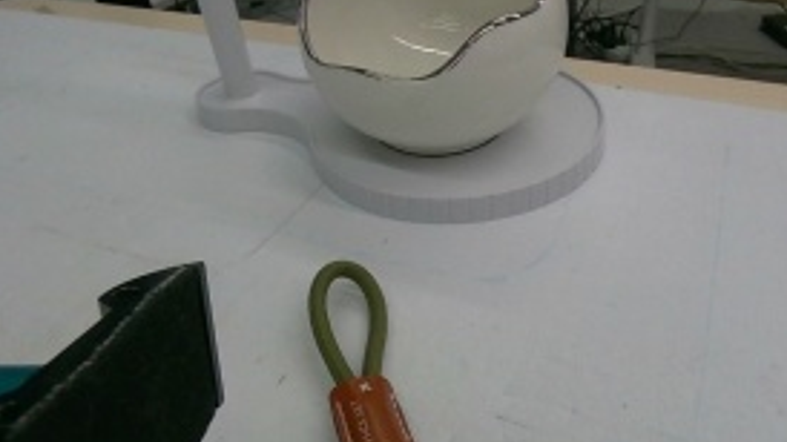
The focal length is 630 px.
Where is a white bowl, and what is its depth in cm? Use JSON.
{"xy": [435, 10], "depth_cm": 35.6}
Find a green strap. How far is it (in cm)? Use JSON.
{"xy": [340, 268], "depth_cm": 26.4}
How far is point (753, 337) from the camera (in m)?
0.24
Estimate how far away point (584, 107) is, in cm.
35.9
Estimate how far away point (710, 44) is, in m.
1.85
